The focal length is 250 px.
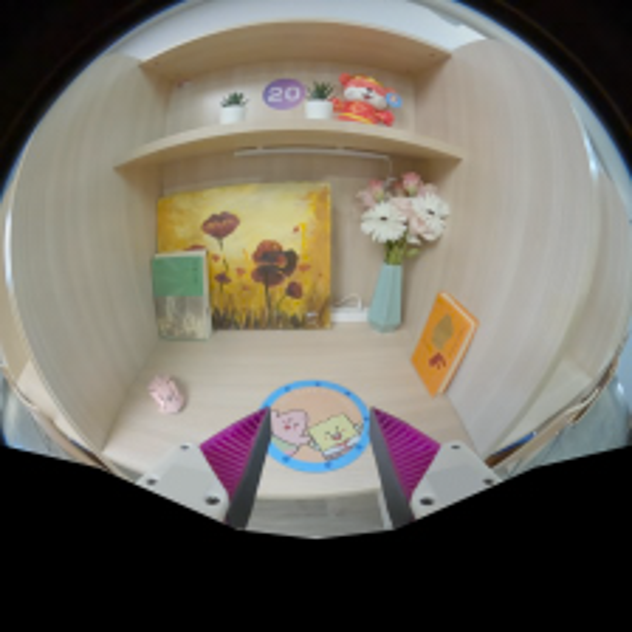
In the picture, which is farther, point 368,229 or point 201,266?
point 201,266

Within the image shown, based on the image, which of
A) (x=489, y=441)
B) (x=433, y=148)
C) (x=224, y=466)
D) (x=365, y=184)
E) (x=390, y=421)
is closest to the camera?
(x=224, y=466)

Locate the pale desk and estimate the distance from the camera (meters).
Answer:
[269, 382], 0.520 meters

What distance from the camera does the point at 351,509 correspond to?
32.46 inches

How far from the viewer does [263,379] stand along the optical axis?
1.731ft

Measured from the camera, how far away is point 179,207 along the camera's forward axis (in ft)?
1.817

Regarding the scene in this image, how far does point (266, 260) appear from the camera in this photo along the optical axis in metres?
0.620

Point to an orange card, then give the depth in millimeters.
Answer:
(444, 342), 459 millimeters

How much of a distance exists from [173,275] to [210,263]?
107 mm

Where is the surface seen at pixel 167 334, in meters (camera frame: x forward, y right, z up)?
(0.622, -0.431, -0.056)

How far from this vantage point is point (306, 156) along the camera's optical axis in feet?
1.834

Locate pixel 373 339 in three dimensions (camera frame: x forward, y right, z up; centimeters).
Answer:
(66.6, 15.8, -6.8)

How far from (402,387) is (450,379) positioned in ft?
0.370

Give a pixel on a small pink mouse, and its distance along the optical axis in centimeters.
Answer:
(167, 393), 41.7 centimeters

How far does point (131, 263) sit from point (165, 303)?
160 millimetres

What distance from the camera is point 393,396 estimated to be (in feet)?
1.610

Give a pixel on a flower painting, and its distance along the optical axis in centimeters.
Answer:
[244, 244], 60.2 centimeters

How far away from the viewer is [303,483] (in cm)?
32.5

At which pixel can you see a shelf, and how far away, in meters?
(283,142), 0.460 meters

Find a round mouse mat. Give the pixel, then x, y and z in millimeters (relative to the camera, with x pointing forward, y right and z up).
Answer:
(314,433), at (412, -4, -214)

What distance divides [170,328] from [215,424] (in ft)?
1.142

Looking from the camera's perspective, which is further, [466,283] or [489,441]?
[466,283]

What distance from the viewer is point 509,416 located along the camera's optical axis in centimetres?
28.4
